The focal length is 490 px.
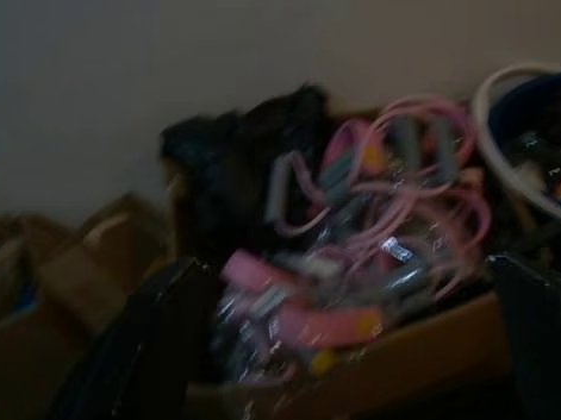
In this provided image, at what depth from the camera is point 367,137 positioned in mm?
664

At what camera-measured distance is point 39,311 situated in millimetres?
866

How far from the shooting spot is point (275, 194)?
725mm

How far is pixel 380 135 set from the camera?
683mm

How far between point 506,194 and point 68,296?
0.743m

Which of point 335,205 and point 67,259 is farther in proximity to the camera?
point 67,259

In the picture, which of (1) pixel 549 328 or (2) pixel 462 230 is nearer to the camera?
(1) pixel 549 328

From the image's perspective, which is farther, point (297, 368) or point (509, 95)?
point (509, 95)

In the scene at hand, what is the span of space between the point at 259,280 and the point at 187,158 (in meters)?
0.235

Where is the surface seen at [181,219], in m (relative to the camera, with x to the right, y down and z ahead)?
(-0.159, 0.015, 0.806)

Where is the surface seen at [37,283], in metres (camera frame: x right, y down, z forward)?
(-0.424, 0.129, 0.889)

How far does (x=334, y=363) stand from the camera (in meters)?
0.581

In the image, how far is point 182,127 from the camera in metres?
0.781

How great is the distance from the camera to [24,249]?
927mm

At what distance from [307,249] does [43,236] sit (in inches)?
21.93

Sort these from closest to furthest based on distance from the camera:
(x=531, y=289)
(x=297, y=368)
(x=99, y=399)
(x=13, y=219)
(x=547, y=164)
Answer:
(x=99, y=399), (x=531, y=289), (x=297, y=368), (x=547, y=164), (x=13, y=219)

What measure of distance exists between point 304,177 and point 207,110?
0.239 metres

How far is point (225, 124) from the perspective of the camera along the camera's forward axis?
0.786 metres

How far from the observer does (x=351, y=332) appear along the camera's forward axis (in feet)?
1.914

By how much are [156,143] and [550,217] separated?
2.137ft

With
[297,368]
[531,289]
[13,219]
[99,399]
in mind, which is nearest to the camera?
[99,399]

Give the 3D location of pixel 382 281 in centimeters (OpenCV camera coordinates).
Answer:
(13.2, 9.2, 62.3)

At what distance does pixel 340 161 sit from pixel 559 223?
0.966ft
